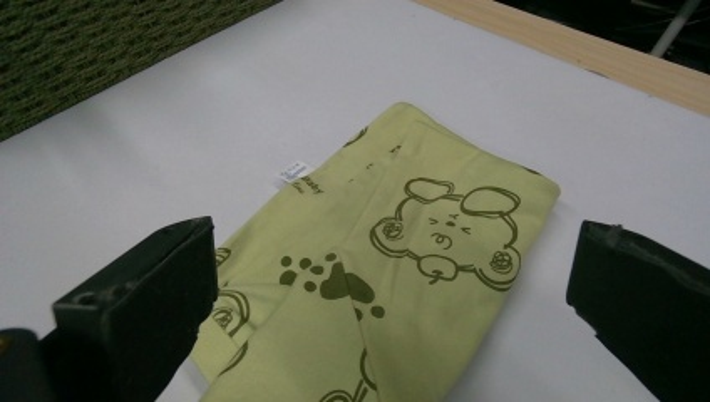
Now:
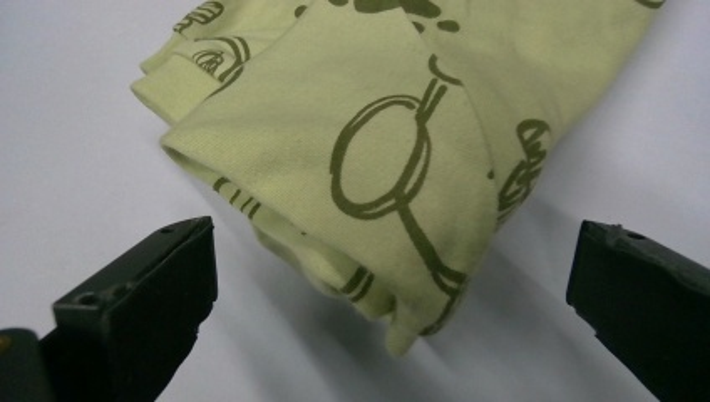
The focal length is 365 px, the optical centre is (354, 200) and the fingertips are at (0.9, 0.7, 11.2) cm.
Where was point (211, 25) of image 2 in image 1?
[221, 268]
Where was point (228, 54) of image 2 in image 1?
[235, 311]
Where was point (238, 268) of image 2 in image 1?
out of view
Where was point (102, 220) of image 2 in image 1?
out of view
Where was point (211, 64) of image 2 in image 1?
[224, 321]
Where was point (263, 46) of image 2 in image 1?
[259, 310]
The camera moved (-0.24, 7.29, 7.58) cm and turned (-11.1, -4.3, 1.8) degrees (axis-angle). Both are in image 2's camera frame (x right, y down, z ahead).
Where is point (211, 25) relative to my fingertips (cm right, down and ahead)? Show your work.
In image 1: (221, 268)
Lens distortion: small
With the camera's turn undone = (221, 268) rotated by (11.1, 4.3, -1.8) degrees = (254, 199)
Parallax in y = 199 − 25 = 174 px
Pixels from centre = 199 − 200 = -1 px
Depth = (focal length × move down − pixels from centre × move ahead) / parallax = (365 × 7.29 − (-1) × 7.58) / 174 = (2660.85 − (-7.58)) / 174 = 2668.43 / 174 = 15.3 cm
Right of the camera = (x − centre x) × depth / focal length = (211 − 354) × 15.3 / 365 = -6.0 cm
Down from the camera = (y − centre y) × depth / focal length = (25 − 200) × 15.3 / 365 = -7.3 cm
Offset = (right, down, depth) − fingertips = (-6.0, -7.3, 15.3) − (0.9, 0.7, 11.2) = (-6.9, -8.0, 4.1) cm
Between the fingers? no
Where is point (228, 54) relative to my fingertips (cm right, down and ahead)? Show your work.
In image 1: (235, 311)
Lens distortion: small
With the camera's turn undone = (235, 311) rotated by (11.1, 4.3, -1.8) degrees = (271, 239)
Parallax in y = 239 − 54 = 185 px
Pixels from centre = 239 − 200 = 39 px
Depth = (focal length × move down − pixels from centre × move ahead) / parallax = (365 × 7.29 − 39 × 7.58) / 185 = (2660.85 − 295.62) / 185 = 2365.23 / 185 = 12.8 cm
Right of the camera = (x − centre x) × depth / focal length = (228 − 354) × 12.8 / 365 = -4.4 cm
Down from the camera = (y − centre y) × depth / focal length = (54 − 200) × 12.8 / 365 = -5.1 cm
Offset = (right, down, depth) − fingertips = (-4.4, -5.1, 12.8) − (0.9, 0.7, 11.2) = (-5.3, -5.8, 1.6) cm
Between the fingers? no
